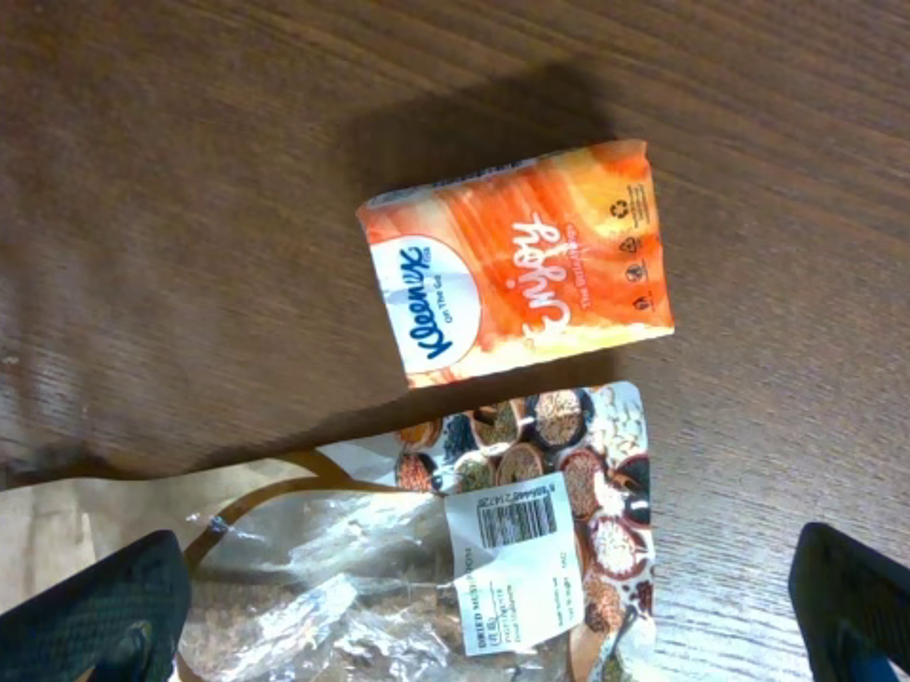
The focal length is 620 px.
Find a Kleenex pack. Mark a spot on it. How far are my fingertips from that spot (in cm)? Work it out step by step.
Where the fingertips would meet: pixel (487, 561), depth: about 9.5 cm
Kleenex pack: pixel (521, 266), depth: about 15.8 cm
Forward = object depth - fingertip depth = 15.8 - 9.5 = 6.3 cm
Right of the fingertips: about 0.8 cm
Down from the fingertips: about -5.3 cm
Straight-line distance = sqrt(forward^2 + right^2 + down^2) = sqrt(6.3^2 + 0.8^2 + (-5.3)^2) = 8.3 cm
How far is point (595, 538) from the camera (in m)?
0.193
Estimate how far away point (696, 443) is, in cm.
20.2
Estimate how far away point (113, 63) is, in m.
0.174
